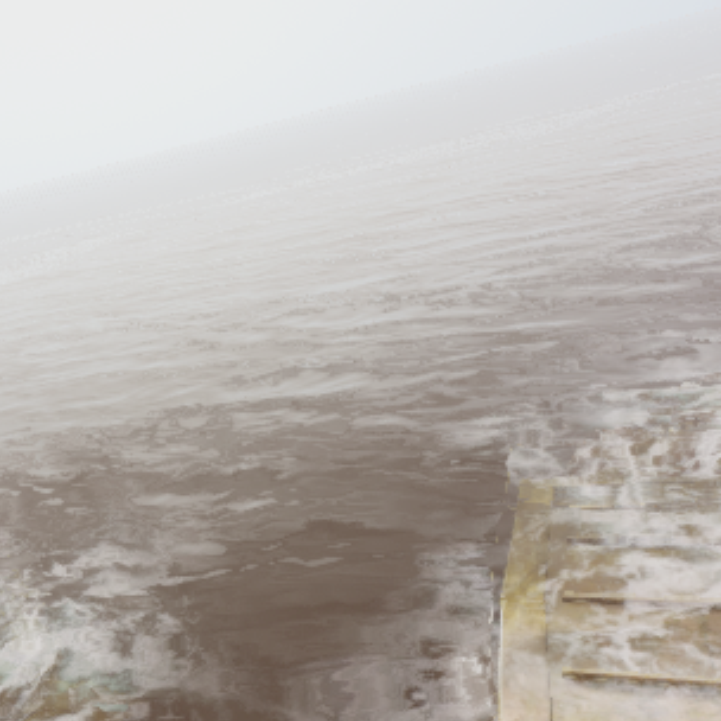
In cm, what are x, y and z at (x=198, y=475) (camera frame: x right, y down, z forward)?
(-432, 306, 1958)

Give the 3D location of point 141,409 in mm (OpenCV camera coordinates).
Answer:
(-7679, 1688, 25726)

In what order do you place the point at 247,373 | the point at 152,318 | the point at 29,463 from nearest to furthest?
the point at 29,463, the point at 247,373, the point at 152,318

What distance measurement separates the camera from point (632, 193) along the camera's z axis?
46285 mm

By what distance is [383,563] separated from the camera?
1443 centimetres

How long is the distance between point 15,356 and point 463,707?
3396 cm

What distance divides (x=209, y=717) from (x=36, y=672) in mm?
3249

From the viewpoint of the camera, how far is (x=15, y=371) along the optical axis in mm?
34515

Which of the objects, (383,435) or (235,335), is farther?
(235,335)

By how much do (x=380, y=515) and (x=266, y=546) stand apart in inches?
99.2

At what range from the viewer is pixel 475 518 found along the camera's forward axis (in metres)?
15.6

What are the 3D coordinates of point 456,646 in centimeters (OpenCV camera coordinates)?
(143, 436, 1150)

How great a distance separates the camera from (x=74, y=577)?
50.2 ft

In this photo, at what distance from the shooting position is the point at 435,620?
40.5ft

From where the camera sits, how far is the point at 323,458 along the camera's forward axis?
19.4 m

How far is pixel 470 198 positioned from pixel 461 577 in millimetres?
45970

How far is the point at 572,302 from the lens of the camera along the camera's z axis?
2882 cm

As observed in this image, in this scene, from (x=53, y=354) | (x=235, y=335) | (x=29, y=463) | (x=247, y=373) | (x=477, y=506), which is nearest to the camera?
(x=477, y=506)

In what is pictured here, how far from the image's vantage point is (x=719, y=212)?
124 feet

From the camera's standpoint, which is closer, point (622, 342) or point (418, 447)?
point (418, 447)

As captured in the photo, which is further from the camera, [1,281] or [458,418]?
[1,281]

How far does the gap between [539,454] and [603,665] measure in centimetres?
835

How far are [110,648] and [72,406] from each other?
55.6 feet
